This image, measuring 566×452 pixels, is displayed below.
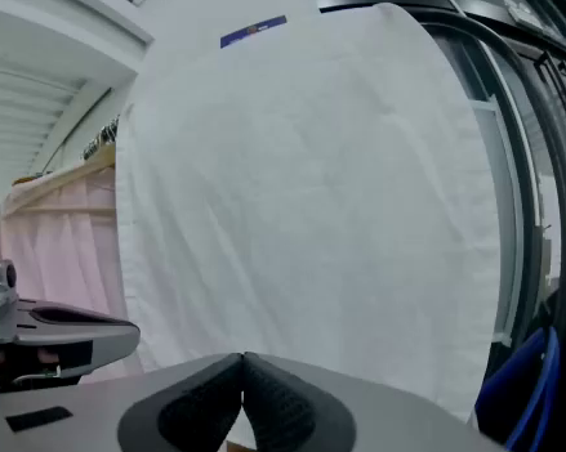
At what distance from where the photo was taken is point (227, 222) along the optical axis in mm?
239

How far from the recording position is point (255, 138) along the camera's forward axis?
23.2cm

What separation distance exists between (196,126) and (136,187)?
159mm

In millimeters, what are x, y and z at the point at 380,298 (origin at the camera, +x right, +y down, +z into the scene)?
(102, 70, 186)

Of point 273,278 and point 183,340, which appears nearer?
point 273,278

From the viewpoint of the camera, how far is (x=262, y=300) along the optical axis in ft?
0.728

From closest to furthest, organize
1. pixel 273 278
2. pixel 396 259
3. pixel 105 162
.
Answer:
1. pixel 396 259
2. pixel 273 278
3. pixel 105 162

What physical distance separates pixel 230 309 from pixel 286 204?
0.153 meters

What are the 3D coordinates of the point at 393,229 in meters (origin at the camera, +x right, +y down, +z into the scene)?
(0.110, 0.001, 0.188)

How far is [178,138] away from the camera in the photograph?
266mm

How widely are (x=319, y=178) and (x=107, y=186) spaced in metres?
0.392

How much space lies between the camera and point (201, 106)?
25.6cm

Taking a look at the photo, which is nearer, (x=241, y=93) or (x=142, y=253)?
(x=241, y=93)

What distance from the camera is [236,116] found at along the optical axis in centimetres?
24.0

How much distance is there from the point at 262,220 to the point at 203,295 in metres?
0.138

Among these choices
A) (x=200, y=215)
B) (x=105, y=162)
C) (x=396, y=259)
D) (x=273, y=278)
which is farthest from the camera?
(x=105, y=162)

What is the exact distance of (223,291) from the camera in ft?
0.778

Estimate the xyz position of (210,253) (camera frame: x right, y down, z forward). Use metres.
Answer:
(-0.095, 0.035, 0.244)

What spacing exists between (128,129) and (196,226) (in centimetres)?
27.3

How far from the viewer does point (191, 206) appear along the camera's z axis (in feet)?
0.839

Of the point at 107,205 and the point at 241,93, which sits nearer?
the point at 241,93

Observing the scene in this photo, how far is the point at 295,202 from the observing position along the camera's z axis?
217 mm

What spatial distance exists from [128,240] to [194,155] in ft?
0.683
